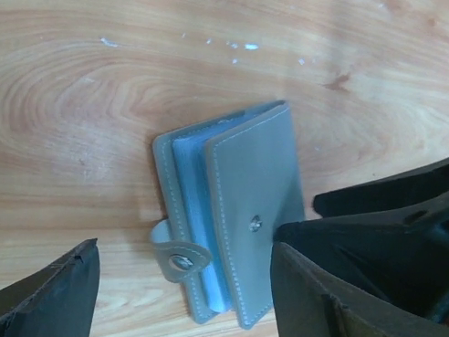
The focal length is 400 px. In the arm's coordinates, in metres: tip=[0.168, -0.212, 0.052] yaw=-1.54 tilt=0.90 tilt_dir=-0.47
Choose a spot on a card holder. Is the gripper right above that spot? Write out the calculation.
Card holder: pixel (227, 162)
Where the gripper would land: (133, 228)
Gap right in the image ≈ 0.033 m
Gap up in the image ≈ 0.032 m
Image right, in the arm's axes = (cos(yaw), sin(yaw)) = (cos(-1.54), sin(-1.54)) = (0.031, -1.000)
Image up, in the arm's axes = (-sin(yaw), cos(yaw)) = (1.000, 0.031)
Move = gap right × image right + gap up × image up = 0.033 × (0.031, -1.000) + 0.032 × (1.000, 0.031) = (0.033, -0.032) m
Goal = tip + move = (0.168, -0.212) + (0.033, -0.032) = (0.201, -0.244) m
Distance to move = √(0.033² + (-0.032)²) = 0.046 m
Lined up (within 0.02 m)? 0.046 ≥ 0.02, so no
